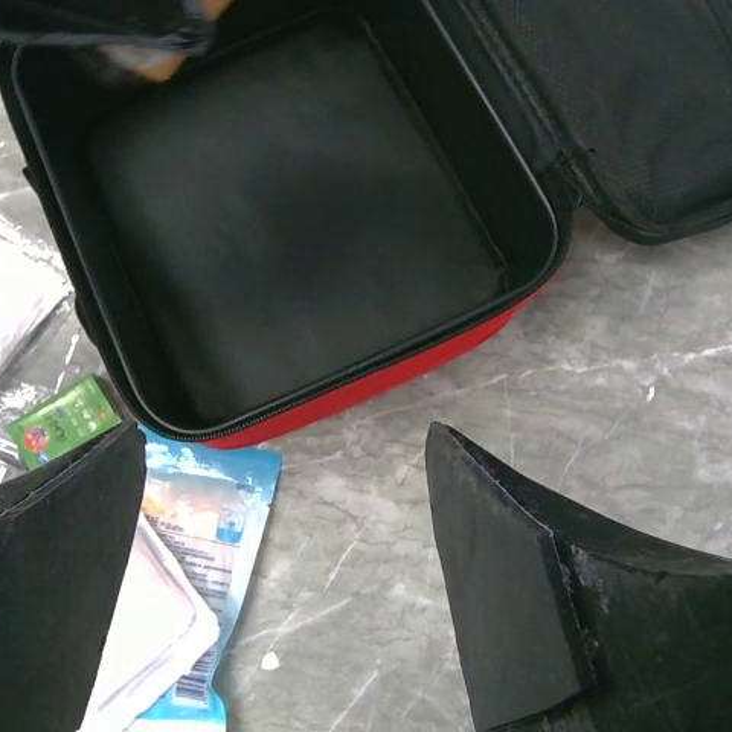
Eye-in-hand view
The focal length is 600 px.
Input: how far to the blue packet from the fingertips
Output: Distance from the claw tips to the blue packet is estimated at 8.1 in.
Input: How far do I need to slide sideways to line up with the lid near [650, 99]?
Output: In the left-right direction, the lid near [650, 99] is displaced from the claw by 7.5 in to the right.
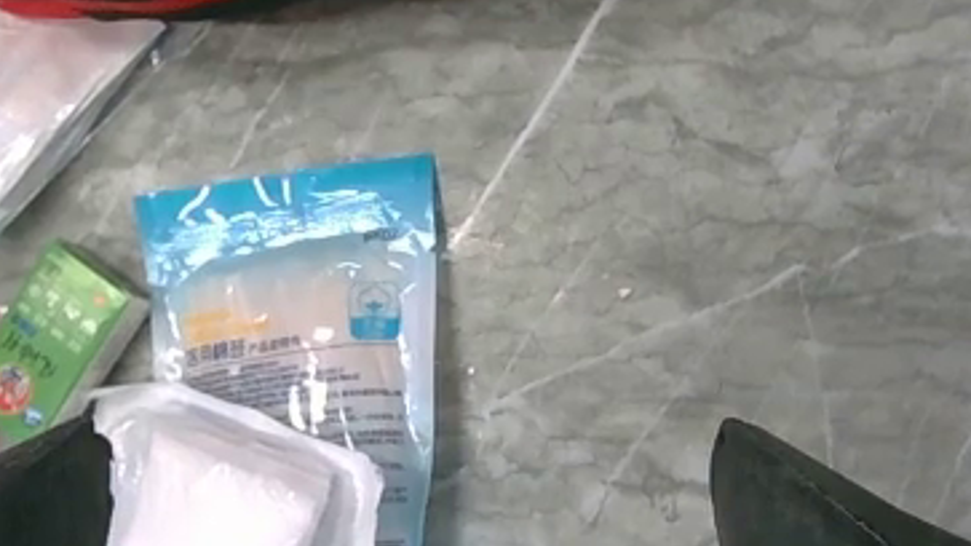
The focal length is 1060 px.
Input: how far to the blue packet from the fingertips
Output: Distance from the claw tips to the blue packet is estimated at 6.6 in.
